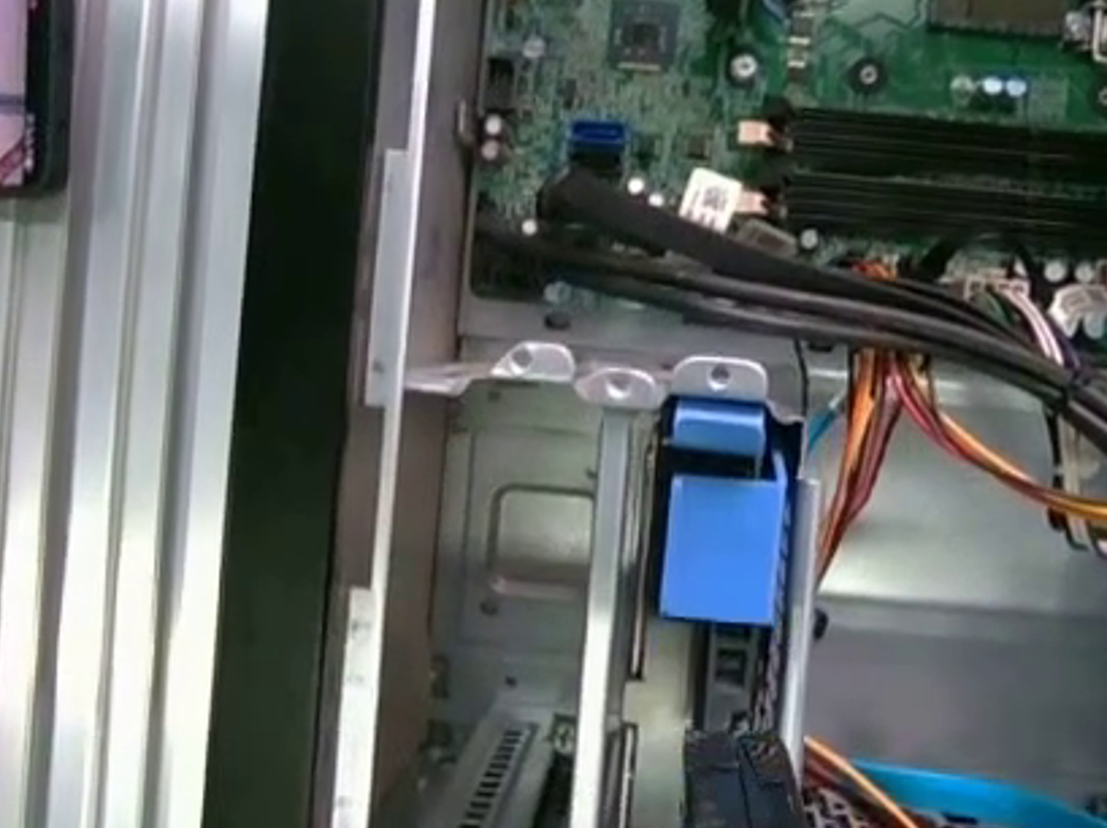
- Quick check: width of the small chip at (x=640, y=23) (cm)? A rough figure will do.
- About 2 centimeters.
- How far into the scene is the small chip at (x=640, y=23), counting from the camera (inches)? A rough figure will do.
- Maybe 13 inches.
